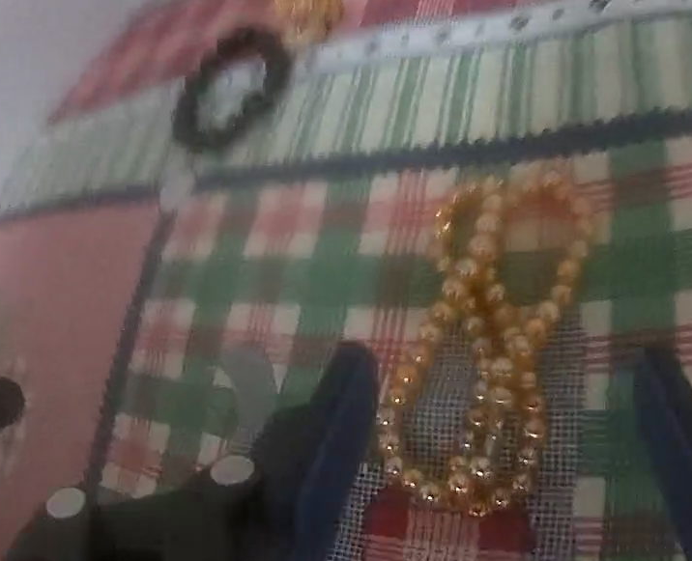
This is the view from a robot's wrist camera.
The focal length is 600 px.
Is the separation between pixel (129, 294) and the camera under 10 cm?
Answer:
no
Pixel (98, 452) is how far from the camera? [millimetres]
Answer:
226 mm
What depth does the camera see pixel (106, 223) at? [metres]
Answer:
0.290 m
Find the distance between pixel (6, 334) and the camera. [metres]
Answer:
0.306 m
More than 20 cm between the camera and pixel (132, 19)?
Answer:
yes
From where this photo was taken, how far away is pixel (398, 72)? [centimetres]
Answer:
22.9 cm
